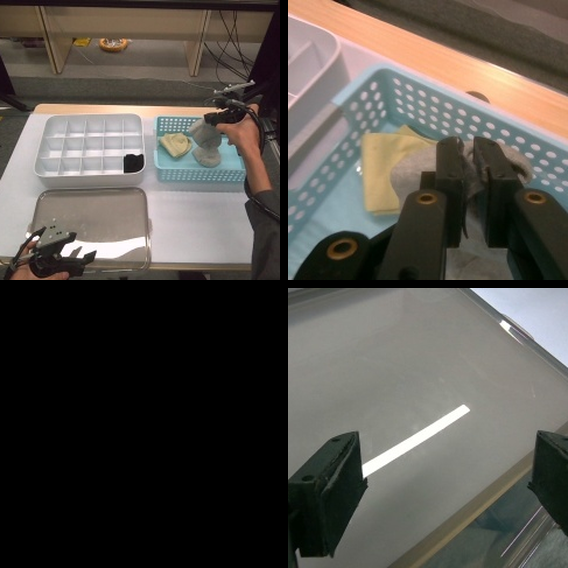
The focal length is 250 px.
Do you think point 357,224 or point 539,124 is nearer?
point 357,224

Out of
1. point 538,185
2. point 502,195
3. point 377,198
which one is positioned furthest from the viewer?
point 538,185

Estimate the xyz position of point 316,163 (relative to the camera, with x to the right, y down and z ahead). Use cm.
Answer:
(-10.1, 2.2, 23.6)

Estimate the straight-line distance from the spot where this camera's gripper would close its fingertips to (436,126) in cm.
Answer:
17.6

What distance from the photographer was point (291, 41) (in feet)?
1.095

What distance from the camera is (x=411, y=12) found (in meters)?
1.473

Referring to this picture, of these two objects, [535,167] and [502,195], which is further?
[535,167]

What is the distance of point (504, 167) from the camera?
0.270ft

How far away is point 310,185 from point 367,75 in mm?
118

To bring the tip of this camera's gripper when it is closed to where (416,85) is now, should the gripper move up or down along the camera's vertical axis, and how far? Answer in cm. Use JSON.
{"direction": "up", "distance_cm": 6.2}

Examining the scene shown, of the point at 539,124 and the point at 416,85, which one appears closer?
the point at 416,85

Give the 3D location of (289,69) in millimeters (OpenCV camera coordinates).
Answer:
(-158, -81, 298)

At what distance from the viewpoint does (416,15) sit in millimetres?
1460

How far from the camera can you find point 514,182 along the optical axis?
0.247ft

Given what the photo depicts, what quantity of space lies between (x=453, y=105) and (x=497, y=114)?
4.4 centimetres

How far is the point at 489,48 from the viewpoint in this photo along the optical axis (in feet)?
4.436

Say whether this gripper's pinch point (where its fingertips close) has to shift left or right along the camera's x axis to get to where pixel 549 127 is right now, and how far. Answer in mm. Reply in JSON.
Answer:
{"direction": "right", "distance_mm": 155}

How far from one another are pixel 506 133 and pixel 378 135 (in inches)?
5.04

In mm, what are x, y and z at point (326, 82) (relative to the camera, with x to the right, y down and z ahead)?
(-105, -60, 270)

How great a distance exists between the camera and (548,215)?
6.2 centimetres

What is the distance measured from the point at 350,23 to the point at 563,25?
1471 millimetres

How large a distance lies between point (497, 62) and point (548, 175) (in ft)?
3.853

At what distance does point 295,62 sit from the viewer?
0.300 metres

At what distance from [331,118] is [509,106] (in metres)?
0.242

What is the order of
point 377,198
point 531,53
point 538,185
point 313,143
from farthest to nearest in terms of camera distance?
1. point 531,53
2. point 538,185
3. point 377,198
4. point 313,143

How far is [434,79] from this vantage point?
38.0cm

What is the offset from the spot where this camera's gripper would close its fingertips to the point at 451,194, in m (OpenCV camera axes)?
(-0.007, 0.008, -0.034)
